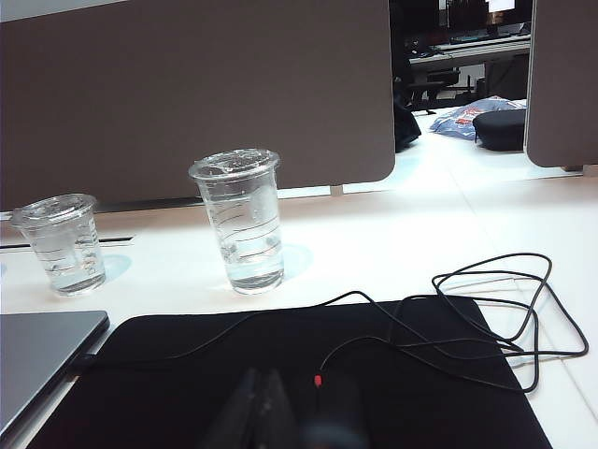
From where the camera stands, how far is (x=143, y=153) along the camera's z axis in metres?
0.755

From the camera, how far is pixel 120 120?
0.731 metres

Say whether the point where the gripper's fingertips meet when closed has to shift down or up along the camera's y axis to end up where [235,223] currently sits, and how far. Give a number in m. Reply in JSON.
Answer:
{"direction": "up", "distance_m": 0.037}

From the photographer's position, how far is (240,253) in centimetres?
46.1

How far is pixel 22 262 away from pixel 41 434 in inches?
16.37

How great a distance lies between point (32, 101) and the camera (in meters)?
0.736

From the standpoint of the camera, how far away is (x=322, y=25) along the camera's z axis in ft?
2.055

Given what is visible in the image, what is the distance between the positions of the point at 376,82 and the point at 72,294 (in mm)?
516

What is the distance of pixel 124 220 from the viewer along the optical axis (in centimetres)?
77.6

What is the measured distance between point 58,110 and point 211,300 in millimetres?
497

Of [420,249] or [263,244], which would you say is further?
[420,249]

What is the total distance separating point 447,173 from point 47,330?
661mm

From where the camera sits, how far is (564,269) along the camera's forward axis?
0.449 m

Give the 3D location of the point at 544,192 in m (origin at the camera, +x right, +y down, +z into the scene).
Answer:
(0.363, -0.047, 0.646)

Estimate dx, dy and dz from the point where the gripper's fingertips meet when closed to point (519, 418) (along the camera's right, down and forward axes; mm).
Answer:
(154, 94, 190)

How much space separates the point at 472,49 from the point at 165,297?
3.913m

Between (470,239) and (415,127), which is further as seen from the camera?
(415,127)

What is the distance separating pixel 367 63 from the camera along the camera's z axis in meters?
0.642

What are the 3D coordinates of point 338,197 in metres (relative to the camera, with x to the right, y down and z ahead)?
(0.060, -0.044, 0.741)

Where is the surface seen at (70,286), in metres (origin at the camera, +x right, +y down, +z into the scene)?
(-0.289, 0.079, 0.529)

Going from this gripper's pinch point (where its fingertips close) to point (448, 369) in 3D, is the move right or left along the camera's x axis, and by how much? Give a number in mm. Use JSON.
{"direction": "right", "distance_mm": 122}

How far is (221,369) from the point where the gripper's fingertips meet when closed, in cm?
29.1

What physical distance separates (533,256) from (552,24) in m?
0.345

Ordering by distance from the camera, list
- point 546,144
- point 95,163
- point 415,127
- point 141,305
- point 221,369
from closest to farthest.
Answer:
point 221,369, point 141,305, point 546,144, point 95,163, point 415,127

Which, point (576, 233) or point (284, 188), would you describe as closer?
point (576, 233)

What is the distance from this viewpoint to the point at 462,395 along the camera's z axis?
310mm

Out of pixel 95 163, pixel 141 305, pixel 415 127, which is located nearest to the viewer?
pixel 141 305
